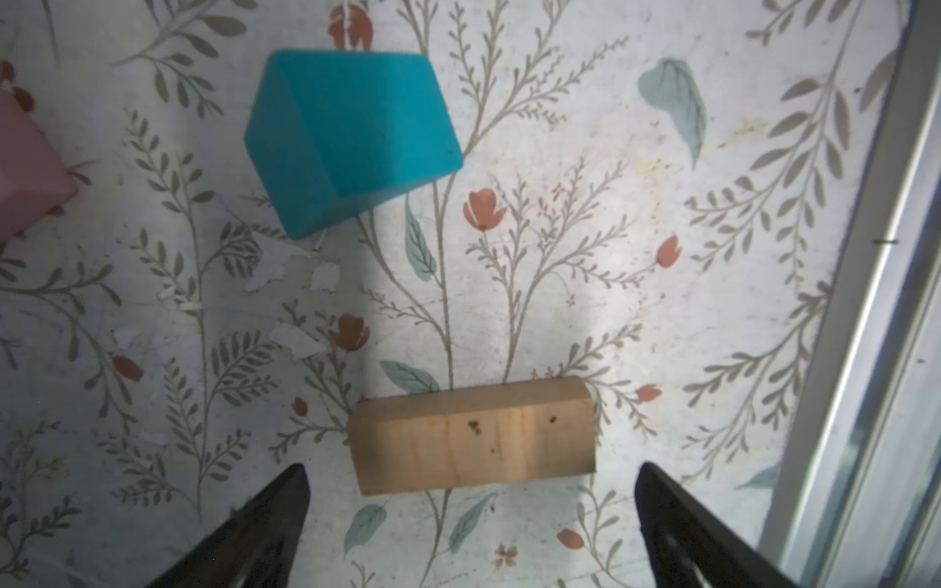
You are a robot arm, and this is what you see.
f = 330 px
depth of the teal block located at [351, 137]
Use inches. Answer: 2.9 inches
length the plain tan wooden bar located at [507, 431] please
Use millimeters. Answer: 74 millimeters
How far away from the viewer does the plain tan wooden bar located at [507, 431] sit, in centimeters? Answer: 10.0 centimeters
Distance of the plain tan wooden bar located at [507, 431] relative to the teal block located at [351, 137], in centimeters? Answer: 8.5 centimeters
